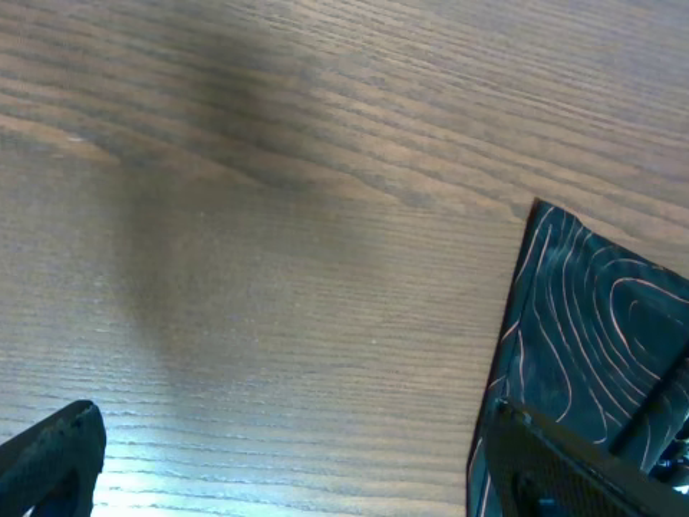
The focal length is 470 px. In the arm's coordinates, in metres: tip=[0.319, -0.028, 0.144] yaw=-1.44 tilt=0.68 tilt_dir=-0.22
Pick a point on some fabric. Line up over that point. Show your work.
Fabric: at (623, 338)
Going straight down, the gripper lands at: (214, 372)
Error right in the picture: about 0.271 m
Error up in the picture: about 0.021 m
Picture right, in the arm's axes = (cos(yaw), sin(yaw)) = (cos(-1.44), sin(-1.44)) = (0.130, -0.991)
Picture up, in the arm's axes = (-sin(yaw), cos(yaw)) = (0.991, 0.130)
Move = error right * picture right + error up * picture up = 0.271 * (0.130, -0.991) + 0.021 * (0.991, 0.130) = (0.056, -0.266) m
Goal = tip + move = (0.319, -0.028) + (0.056, -0.266) = (0.375, -0.294) m
Length of the move = sqrt(0.056^2 + (-0.266)^2) = 0.272 m
Lined up to begin with (within 0.02 m)? 0.272 >= 0.02, so no
